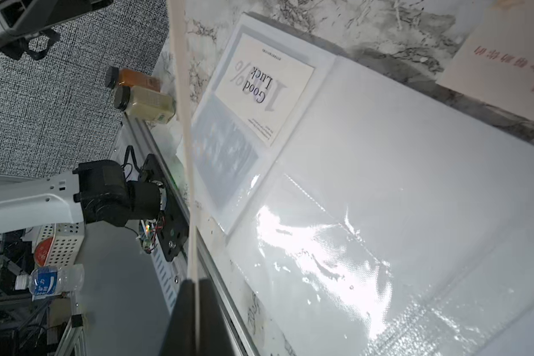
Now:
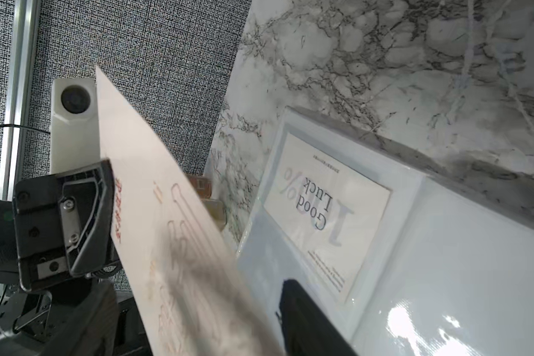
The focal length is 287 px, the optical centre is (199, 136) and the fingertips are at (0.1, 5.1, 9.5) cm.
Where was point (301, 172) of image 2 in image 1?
[250, 63]
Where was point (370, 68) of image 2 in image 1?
out of view
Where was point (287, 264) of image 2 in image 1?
[229, 132]
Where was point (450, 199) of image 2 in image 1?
[350, 69]
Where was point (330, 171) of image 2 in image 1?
[273, 59]
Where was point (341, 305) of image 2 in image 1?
[267, 148]
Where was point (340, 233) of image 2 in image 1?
[274, 103]
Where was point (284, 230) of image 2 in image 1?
[230, 108]
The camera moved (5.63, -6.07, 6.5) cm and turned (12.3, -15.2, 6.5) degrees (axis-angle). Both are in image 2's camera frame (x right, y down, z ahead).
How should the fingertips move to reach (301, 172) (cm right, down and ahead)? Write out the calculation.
Same point in image 1: (250, 63)
Lens distortion: small, but non-square pixels can throw off triangulation
Depth ≈ 31.7 cm
Right of the camera ≈ 11.3 cm
Down from the camera ≈ 3.8 cm
Offset = (right, down, depth) - fingertips = (11.3, 3.8, 31.7) - (0.1, 5.1, 9.5) = (11.2, -1.3, 22.2) cm
Would the fingertips close on that exact spot? no
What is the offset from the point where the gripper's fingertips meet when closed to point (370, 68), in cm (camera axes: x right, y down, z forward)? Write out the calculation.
Same point in image 1: out of view, so can't triangulate
Depth ≈ 26.9 cm
Right of the camera ≈ 16.0 cm
Down from the camera ≈ -5.9 cm
Offset = (right, down, depth) - fingertips = (16.0, -5.9, 26.9) - (0.1, 5.1, 9.5) = (15.9, -11.0, 17.4) cm
Would the fingertips close on that exact spot? no
